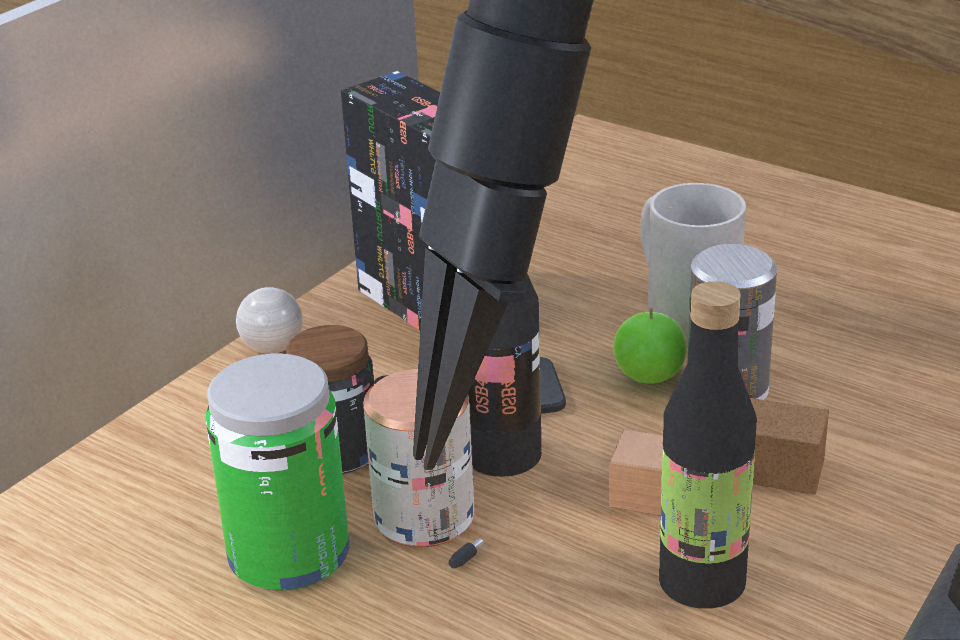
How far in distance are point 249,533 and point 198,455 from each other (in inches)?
7.26

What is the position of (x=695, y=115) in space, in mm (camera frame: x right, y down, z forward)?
(498, -473, 3725)

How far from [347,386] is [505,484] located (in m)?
0.14

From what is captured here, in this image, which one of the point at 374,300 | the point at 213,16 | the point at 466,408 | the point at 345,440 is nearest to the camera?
the point at 466,408

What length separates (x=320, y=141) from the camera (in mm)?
1797

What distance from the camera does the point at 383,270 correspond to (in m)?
1.42

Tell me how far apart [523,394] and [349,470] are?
0.15 m

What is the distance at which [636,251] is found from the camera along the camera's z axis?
4.963 ft

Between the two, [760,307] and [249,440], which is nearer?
[249,440]

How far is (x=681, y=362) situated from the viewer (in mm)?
1306

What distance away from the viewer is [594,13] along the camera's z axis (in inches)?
169.07

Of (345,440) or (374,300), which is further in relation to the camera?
(374,300)

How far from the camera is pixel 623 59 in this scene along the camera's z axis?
158.33 inches

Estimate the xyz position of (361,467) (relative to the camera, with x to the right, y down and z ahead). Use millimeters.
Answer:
(-91, 114, 1242)

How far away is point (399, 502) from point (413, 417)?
70 mm

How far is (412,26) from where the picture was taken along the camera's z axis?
1875mm

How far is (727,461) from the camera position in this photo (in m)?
1.03
